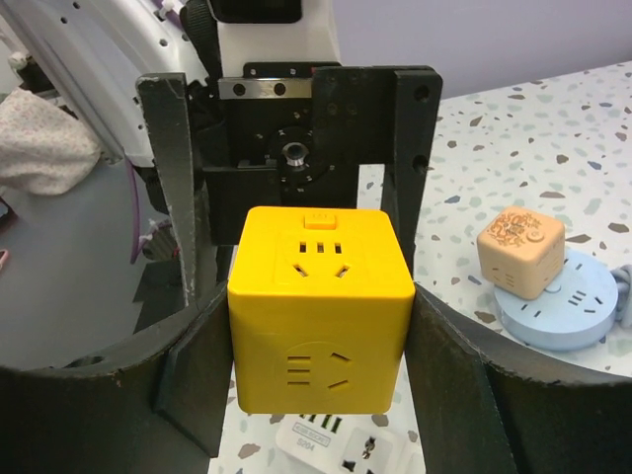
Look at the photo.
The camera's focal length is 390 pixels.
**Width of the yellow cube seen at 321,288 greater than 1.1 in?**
Yes

